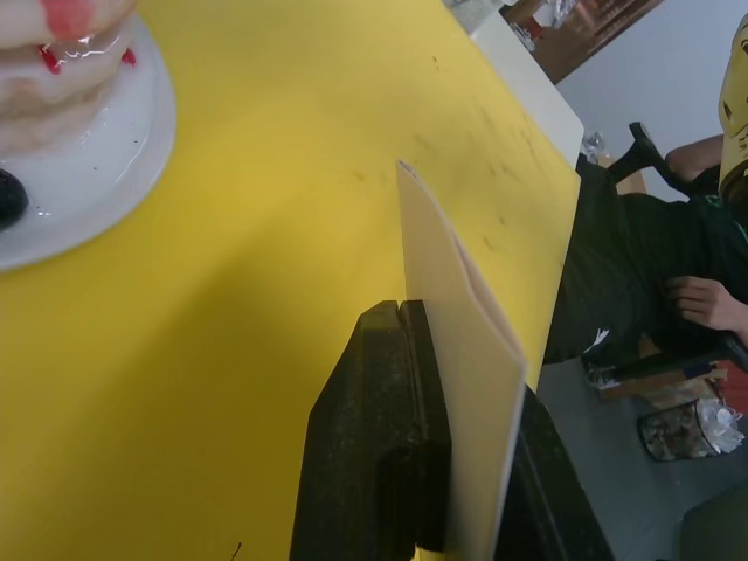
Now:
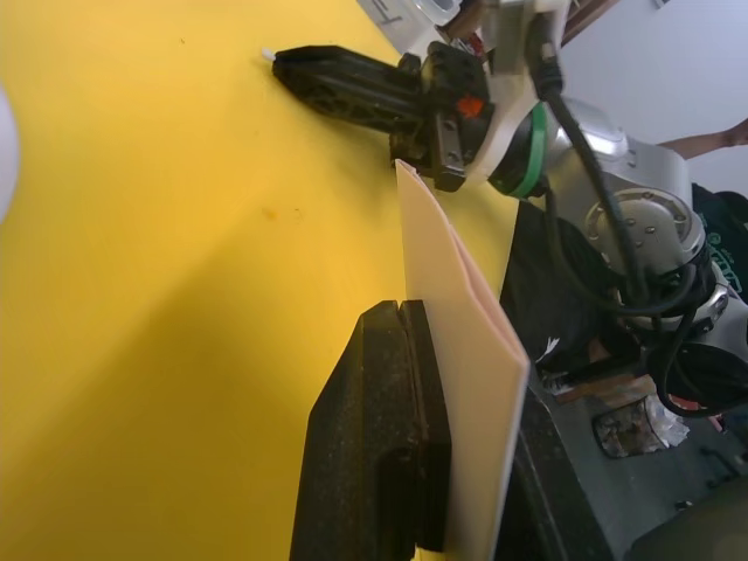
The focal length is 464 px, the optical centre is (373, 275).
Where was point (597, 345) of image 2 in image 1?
[648, 340]
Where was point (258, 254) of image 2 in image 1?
[350, 212]
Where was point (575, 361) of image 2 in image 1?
[624, 355]
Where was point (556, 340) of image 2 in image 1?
[606, 332]
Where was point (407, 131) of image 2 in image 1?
moved
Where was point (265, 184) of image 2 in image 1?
[354, 149]
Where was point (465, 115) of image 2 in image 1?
moved
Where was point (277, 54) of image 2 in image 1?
moved
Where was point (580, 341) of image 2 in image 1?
[631, 335]
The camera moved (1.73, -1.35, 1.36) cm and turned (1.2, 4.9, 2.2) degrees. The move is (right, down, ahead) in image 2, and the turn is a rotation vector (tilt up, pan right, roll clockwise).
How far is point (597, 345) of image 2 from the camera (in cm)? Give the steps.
In image 1: (648, 340)
Lens distortion: small
Corrected for the turn = (648, 340) rotated by (-1.2, -4.9, -2.2) degrees = (600, 337)
Parallax in y = 337 - 345 = -8 px, too small to triangulate
Depth by eye ~ 98.0 cm
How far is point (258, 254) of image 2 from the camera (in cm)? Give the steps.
In image 1: (350, 212)
Lens distortion: small
Corrected for the turn = (350, 212) rotated by (-1.2, -4.9, -2.2) degrees = (308, 223)
Parallax in x = 308 - 258 = 50 px
Pixels from centre = 308 - 373 = -65 px
Depth = (focal length * move right - pixels from centre * move ahead) / parallax = (464 * 1.73 - (-65) * 1.36) / 50 = (802.72 - (-88.4)) / 50 = 891.12 / 50 = 17.8 cm
